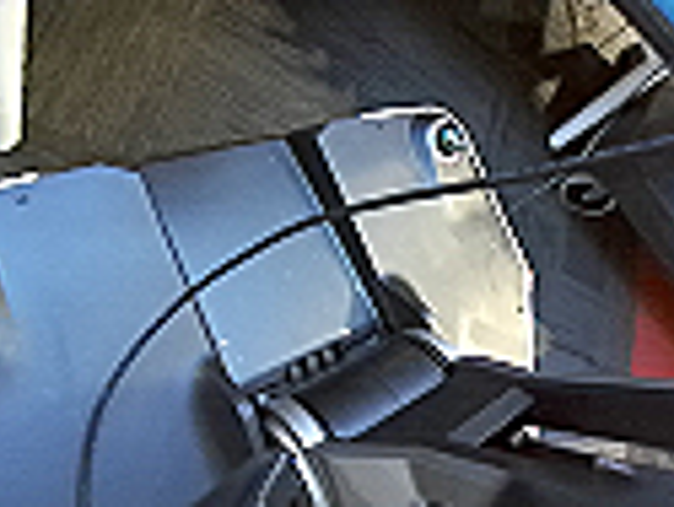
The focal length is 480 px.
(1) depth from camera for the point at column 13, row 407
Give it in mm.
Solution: 333 mm
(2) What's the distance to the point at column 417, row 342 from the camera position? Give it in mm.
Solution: 434 mm
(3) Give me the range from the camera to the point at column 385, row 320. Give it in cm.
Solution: 52.0 cm
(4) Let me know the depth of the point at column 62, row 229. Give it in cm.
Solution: 37.5 cm
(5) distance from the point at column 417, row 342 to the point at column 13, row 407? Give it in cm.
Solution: 31.2 cm
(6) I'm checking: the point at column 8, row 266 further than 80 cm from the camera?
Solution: nope
